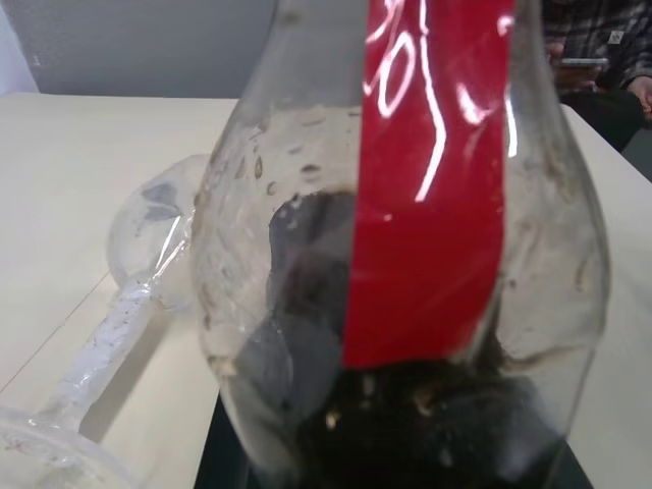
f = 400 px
<question>I need to know: is the surface at (x=20, y=316) over 50 centimeters from the camera?
Options: No | Yes</question>
<answer>No</answer>
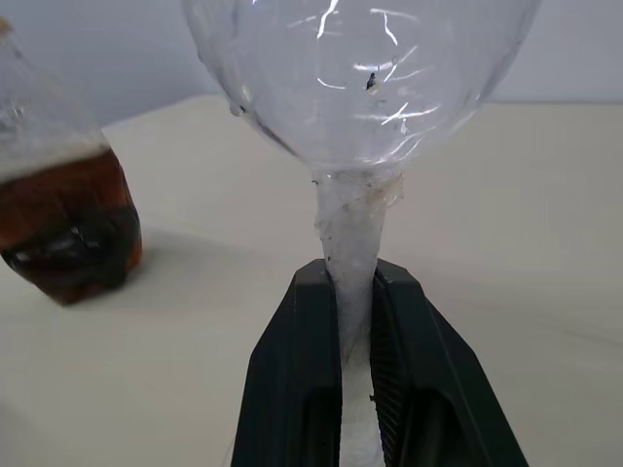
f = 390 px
<question>I need to know: is the surface at (x=30, y=216) over 10 centimeters from the camera?
Options: No | Yes</question>
<answer>Yes</answer>
